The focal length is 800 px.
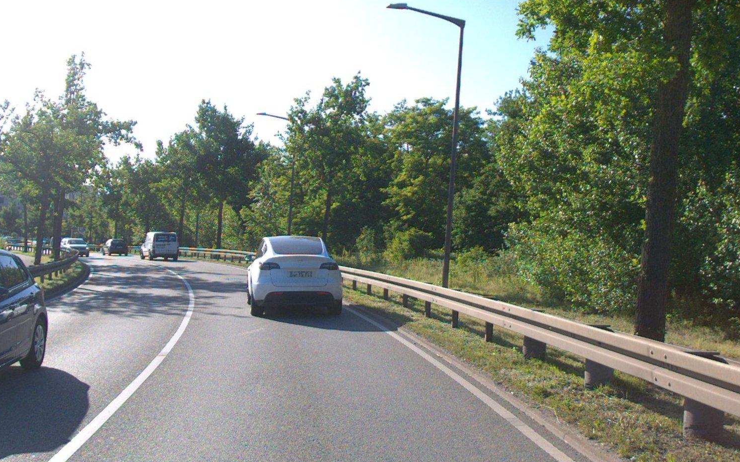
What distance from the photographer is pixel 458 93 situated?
27110 mm

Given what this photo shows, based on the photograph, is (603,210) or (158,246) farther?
(158,246)

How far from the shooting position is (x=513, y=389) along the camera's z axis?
814cm

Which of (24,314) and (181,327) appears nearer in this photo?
(24,314)

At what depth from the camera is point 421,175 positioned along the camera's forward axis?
5512cm

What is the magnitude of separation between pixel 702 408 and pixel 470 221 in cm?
3974

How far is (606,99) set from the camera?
8908 mm

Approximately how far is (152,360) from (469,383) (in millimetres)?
4112

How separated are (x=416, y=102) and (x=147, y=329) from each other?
155ft

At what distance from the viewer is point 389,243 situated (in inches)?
1907

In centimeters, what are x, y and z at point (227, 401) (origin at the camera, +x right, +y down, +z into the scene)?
(-135, 154, 757)

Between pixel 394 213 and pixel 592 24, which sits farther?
pixel 394 213

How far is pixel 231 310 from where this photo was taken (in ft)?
58.1

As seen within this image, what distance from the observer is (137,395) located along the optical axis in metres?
7.82

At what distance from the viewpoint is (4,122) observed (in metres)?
27.5

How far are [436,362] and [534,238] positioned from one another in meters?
17.2

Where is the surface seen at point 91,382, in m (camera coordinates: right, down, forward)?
(-2.98, 1.54, 8.51)

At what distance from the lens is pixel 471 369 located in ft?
31.5

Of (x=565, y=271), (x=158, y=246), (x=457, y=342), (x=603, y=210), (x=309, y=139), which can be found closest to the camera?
(x=457, y=342)

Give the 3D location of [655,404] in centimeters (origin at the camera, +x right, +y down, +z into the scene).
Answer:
(254, 147, 721)

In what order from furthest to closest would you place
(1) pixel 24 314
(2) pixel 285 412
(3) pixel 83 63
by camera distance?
(3) pixel 83 63 > (1) pixel 24 314 > (2) pixel 285 412

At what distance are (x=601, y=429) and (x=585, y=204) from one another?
43.0ft

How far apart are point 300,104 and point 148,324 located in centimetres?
1754
